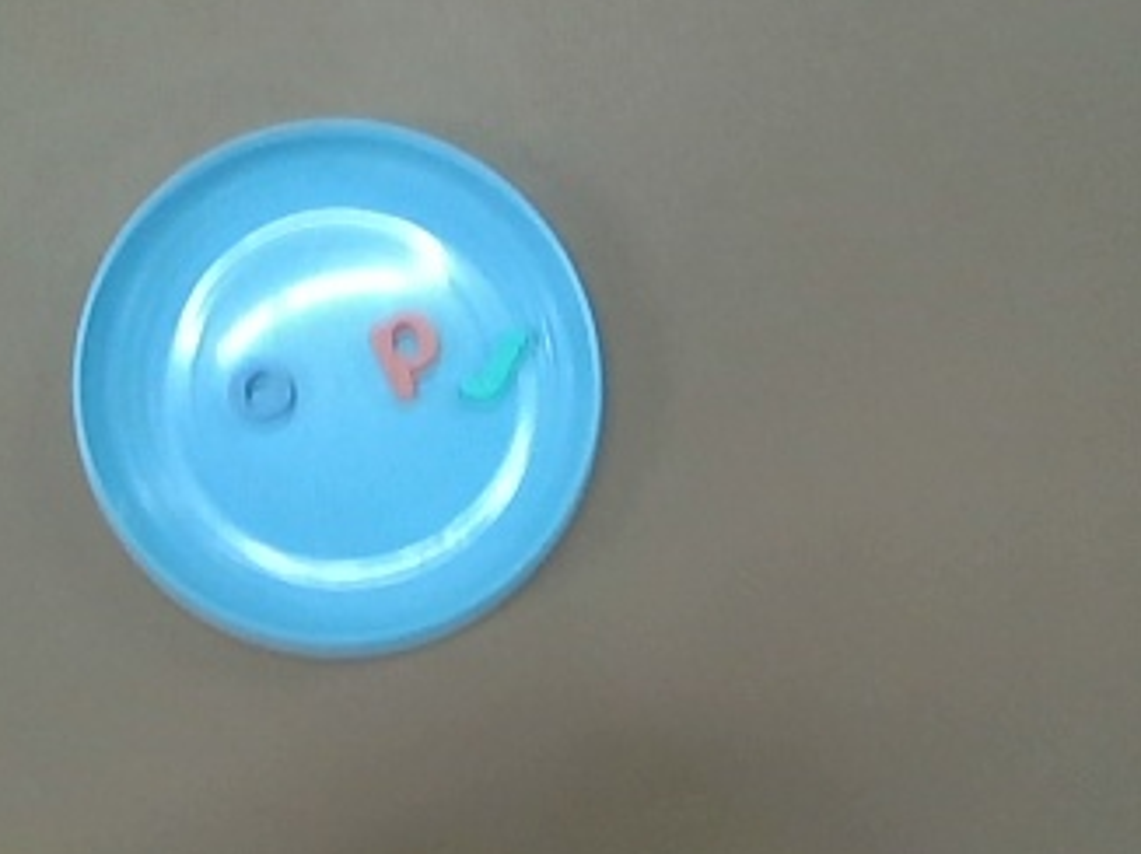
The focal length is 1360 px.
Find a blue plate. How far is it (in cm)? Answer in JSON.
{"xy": [337, 341], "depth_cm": 52.9}
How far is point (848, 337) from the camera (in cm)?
54.7
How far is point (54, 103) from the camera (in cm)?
52.5
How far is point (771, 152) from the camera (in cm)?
54.2
